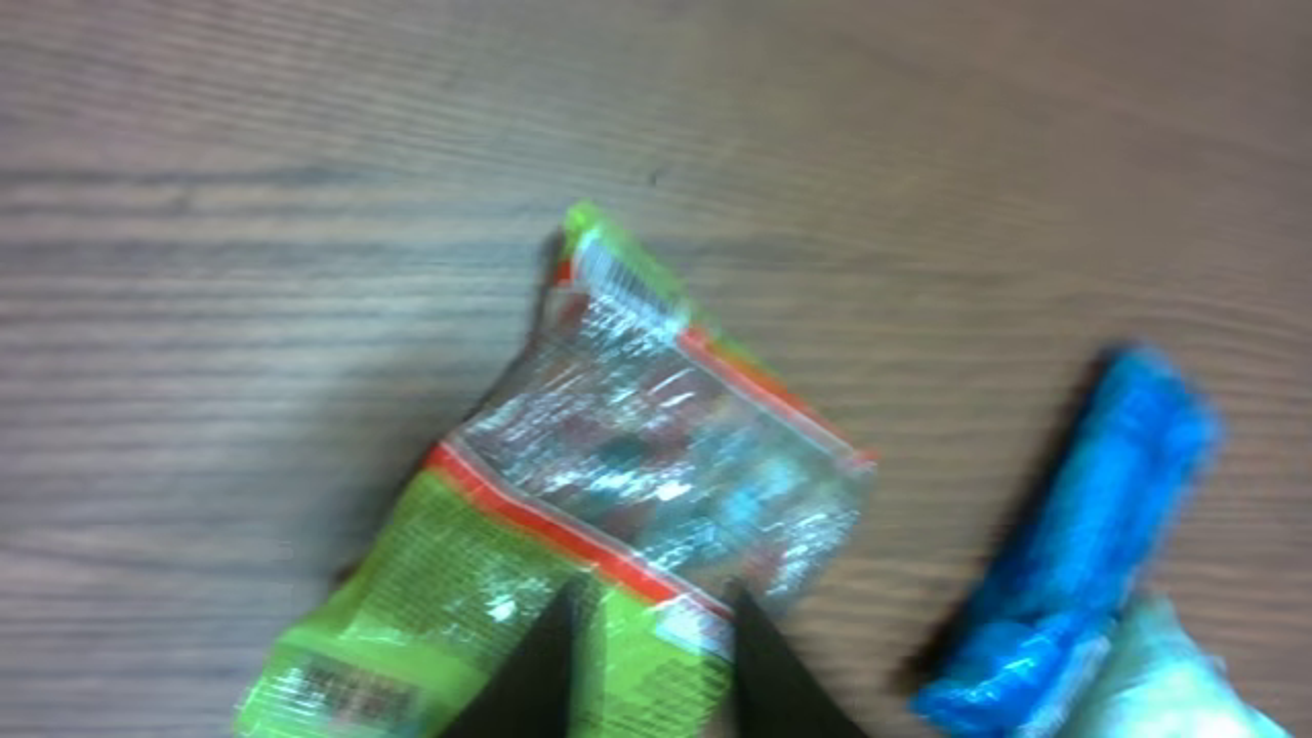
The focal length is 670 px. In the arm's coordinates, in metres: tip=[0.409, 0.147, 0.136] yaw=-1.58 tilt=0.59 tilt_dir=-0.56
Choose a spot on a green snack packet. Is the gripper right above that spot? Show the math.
Green snack packet: at (640, 470)
Going straight down, the gripper lands at: (536, 510)
Error right in the picture ≈ 0.032 m
Error up in the picture ≈ 0.010 m
Picture right, in the arm's axes = (cos(yaw), sin(yaw)) = (cos(-1.58), sin(-1.58)) = (-0.009, -1.000)
Picture up, in the arm's axes = (-sin(yaw), cos(yaw)) = (1.000, -0.009)
Move = error right × picture right + error up × picture up = 0.032 × (-0.009, -1.000) + 0.010 × (1.000, -0.009) = (0.010, -0.032) m
New position = tip + move = (0.409, 0.147) + (0.010, -0.032) = (0.419, 0.115) m
Distance to move = √(0.010² + (-0.032)²) = 0.034 m
Lined up (within 0.02 m)? 0.034 ≥ 0.02, so no
